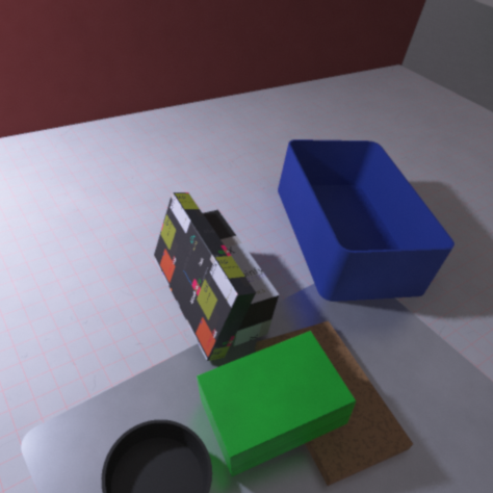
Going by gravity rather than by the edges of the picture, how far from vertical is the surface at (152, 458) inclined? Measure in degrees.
About 90 degrees.
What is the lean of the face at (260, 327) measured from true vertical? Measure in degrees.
About 0 degrees.
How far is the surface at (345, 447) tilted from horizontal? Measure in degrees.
About 0 degrees.
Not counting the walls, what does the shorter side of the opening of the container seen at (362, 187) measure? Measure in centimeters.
About 11.9 centimeters.
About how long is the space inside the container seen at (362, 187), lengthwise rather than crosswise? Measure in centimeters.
About 19.8 centimeters.
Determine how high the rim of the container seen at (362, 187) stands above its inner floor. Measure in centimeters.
About 6.8 centimeters.
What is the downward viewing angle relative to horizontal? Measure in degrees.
About 42 degrees.
